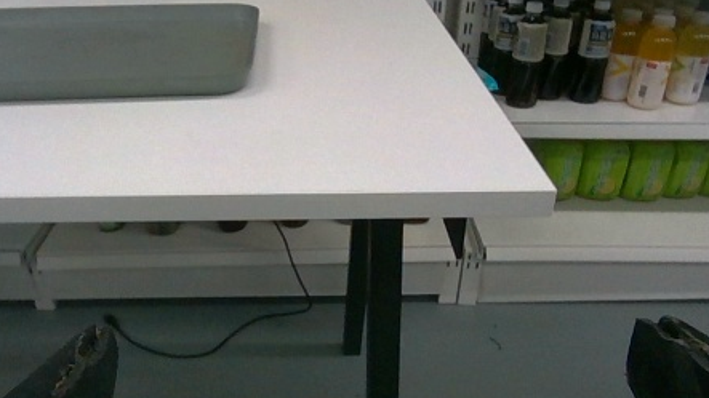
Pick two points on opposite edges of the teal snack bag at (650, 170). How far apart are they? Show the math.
True size ≈ 9.4 cm
Edges: (629, 166), (668, 175)
Size in pixels = √((668 − 629)² + (175 − 166)²) = 40 px
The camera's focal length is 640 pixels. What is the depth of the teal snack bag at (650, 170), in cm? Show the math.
Distance from the camera = focal length × true size ÷ size in pixels = 640 × 9.4 ÷ 40 = 150.4 cm
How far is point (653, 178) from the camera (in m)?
1.48
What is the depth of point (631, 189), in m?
1.51
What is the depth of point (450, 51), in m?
0.68
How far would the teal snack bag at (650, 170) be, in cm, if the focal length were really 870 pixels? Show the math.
Distance from the camera = focal length × true size ÷ size in pixels = 870 × 9.4 ÷ 40 = 204.4 cm
